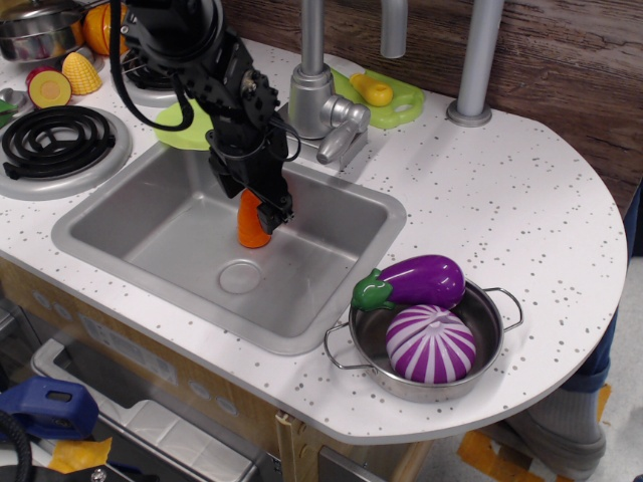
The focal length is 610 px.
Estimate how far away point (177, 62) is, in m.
0.322
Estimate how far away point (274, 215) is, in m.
0.503
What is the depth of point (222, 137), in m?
0.447
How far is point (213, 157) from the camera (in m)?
0.521
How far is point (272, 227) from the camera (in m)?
0.519
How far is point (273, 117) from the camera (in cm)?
46.5
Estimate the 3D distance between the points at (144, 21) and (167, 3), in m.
0.015
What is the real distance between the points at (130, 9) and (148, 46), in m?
0.031
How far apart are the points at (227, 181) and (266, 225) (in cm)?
6.3
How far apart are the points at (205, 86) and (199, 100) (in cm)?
6.6
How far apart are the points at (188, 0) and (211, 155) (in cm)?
22.8
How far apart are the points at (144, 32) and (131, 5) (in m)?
0.021
